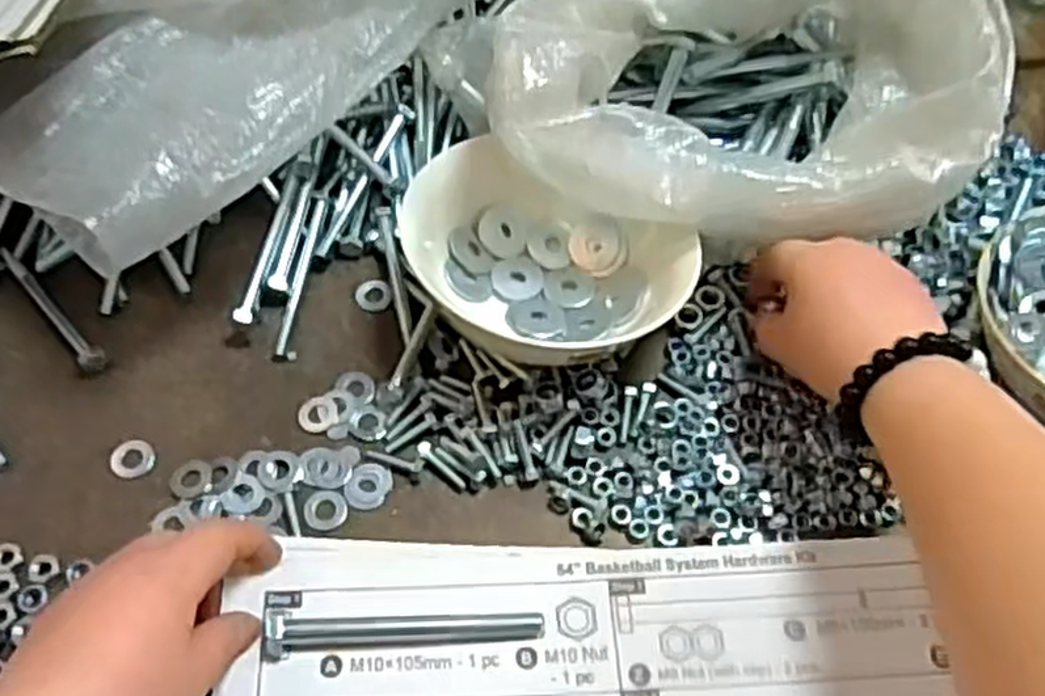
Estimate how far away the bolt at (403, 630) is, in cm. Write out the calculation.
Opposite edges: (263, 633), (544, 633)
Actual size ≈ 11.4 cm
Size in pixels = 544 - 263 = 281 px
Focal length ≈ 920 px
Depth = focal length × actual size / size in pixels = 920 × 11.4 / 281 = 37.3 cm
